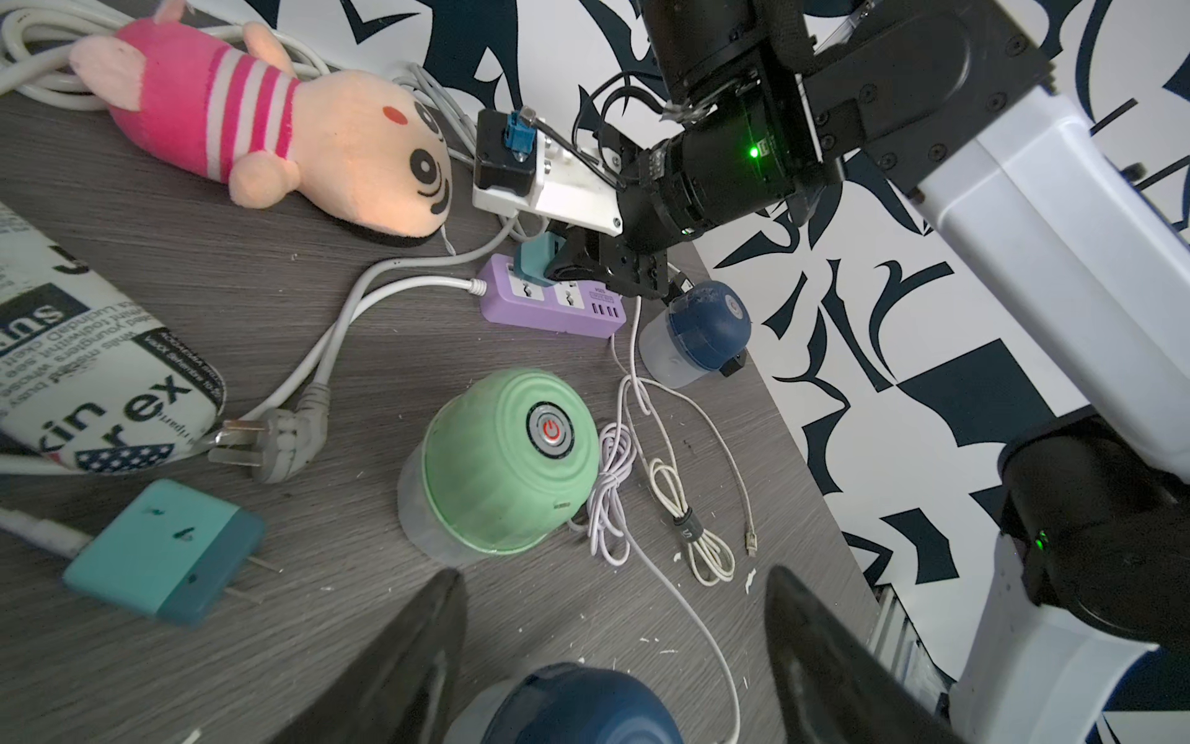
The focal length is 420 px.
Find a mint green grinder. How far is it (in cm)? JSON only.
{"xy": [502, 469], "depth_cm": 18.6}
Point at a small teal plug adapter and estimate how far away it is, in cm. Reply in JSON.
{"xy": [167, 556], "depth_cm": 16.4}
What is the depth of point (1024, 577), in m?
0.247
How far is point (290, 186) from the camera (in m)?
0.255
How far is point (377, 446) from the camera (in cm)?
26.0
